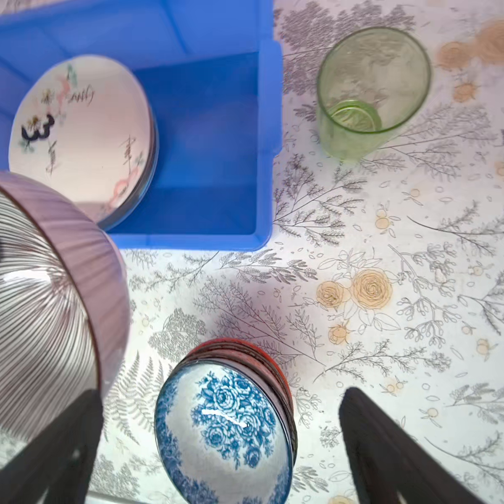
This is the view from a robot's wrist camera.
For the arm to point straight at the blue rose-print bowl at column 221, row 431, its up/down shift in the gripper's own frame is 175 mm down.
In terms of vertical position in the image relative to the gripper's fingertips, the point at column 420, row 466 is further down.
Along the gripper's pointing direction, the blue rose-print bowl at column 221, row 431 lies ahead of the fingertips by 101 mm.
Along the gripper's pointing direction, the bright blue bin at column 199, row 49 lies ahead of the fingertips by 338 mm.
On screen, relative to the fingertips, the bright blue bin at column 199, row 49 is higher.
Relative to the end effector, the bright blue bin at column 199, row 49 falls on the left.
